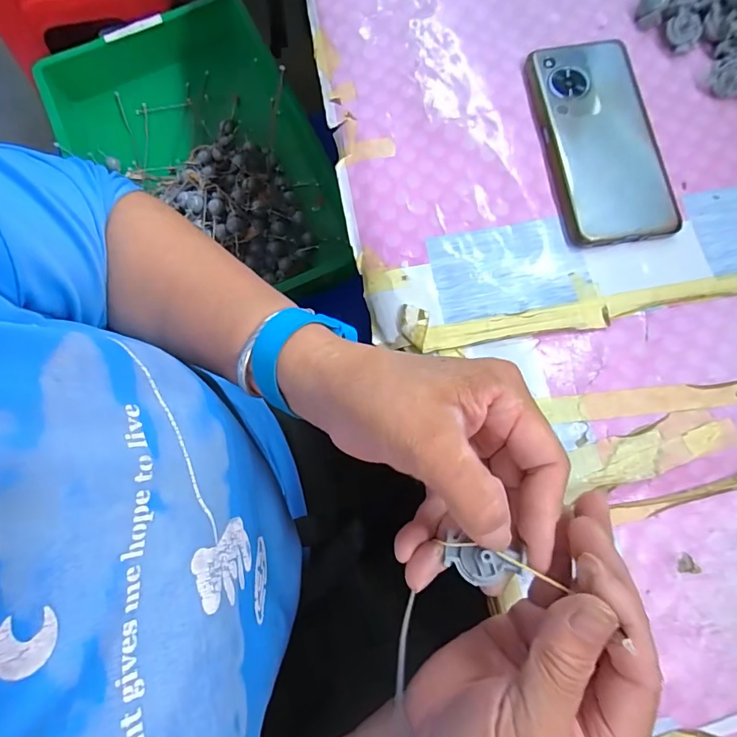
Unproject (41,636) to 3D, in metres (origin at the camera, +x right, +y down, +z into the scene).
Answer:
(-0.118, 0.097, 0.165)

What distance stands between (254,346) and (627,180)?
0.291 metres

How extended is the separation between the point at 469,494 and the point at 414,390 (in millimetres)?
50

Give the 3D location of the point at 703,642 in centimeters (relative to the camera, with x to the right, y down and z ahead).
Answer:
(20.0, 16.4, 27.3)

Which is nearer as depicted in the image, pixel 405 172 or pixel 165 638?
pixel 165 638

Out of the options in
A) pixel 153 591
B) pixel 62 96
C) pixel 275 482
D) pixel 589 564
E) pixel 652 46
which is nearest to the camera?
pixel 589 564

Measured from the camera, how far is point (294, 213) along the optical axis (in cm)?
72.1

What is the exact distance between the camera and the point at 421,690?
0.730 ft

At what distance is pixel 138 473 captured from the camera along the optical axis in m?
0.201

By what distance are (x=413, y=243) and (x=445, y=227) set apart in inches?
1.07

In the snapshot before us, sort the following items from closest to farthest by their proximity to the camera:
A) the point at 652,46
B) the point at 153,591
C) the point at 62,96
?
the point at 153,591 < the point at 652,46 < the point at 62,96

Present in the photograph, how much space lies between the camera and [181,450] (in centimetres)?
22.7

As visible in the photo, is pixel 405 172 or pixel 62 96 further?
pixel 62 96

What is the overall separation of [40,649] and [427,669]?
170mm

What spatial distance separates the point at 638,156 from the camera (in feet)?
1.106

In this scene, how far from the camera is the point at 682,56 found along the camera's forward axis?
0.358m

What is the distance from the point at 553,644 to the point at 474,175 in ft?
0.987

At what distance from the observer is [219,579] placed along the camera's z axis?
0.240 m

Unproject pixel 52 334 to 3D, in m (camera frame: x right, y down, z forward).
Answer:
(-0.128, -0.014, 0.185)

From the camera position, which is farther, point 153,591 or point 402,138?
point 402,138

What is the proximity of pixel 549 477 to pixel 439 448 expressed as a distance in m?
0.055

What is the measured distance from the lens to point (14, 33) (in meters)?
0.837

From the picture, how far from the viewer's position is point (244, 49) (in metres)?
0.782
